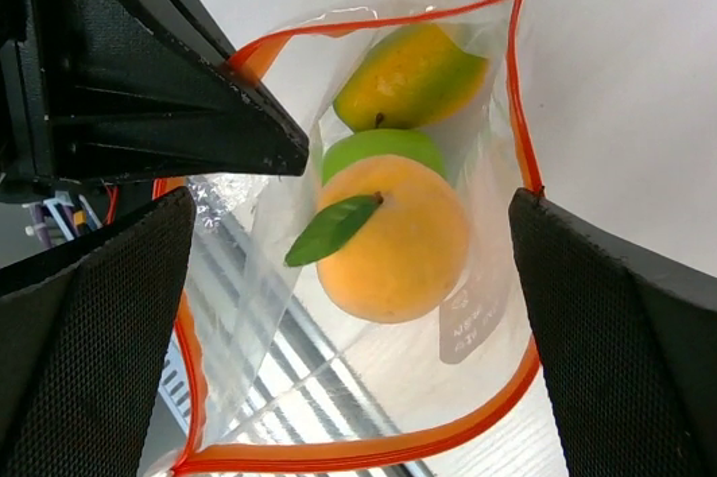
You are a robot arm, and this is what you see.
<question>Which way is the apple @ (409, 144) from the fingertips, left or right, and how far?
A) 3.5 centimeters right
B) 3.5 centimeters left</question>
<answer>A)</answer>
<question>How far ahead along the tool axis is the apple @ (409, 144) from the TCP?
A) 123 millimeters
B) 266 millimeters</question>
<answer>A)</answer>
